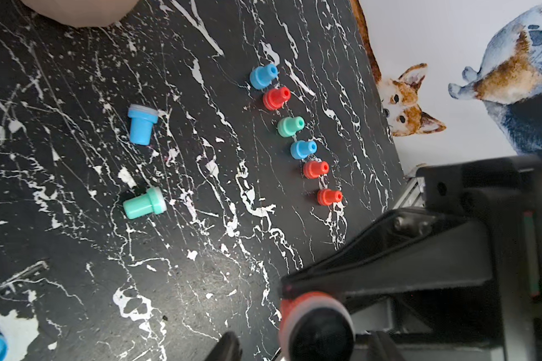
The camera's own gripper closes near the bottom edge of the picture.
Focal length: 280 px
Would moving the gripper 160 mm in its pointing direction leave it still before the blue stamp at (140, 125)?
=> Yes
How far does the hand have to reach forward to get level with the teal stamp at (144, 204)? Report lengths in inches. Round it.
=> 7 in ahead.
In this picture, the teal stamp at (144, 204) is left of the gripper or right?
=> Looks like left.
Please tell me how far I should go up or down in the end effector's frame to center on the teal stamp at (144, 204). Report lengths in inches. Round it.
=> The gripper should go 2 in down.
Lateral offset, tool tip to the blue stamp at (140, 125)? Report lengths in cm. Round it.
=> My estimate is 16 cm left.
